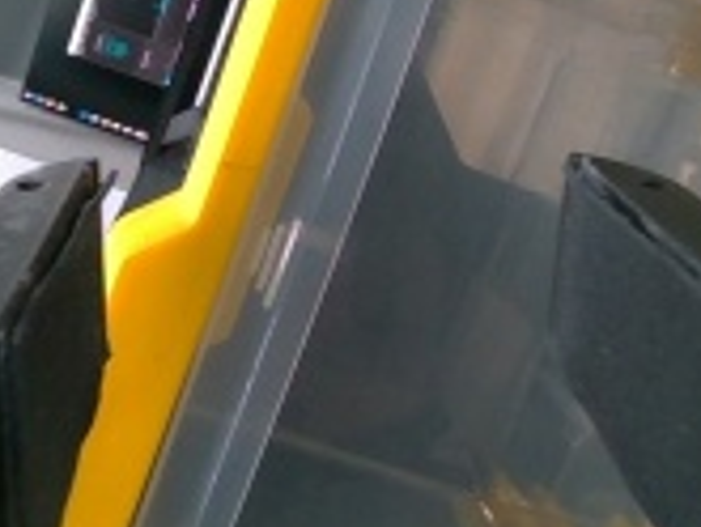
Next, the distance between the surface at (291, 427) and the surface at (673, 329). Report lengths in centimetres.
7.5 cm

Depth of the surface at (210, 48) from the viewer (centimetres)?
157.4 cm

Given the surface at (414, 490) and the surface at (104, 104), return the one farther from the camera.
the surface at (104, 104)

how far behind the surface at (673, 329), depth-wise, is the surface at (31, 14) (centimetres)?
159.3 cm

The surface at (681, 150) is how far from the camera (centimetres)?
14.7 cm

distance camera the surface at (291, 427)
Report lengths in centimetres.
14.7 cm

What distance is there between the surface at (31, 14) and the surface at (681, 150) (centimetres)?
173.1 cm

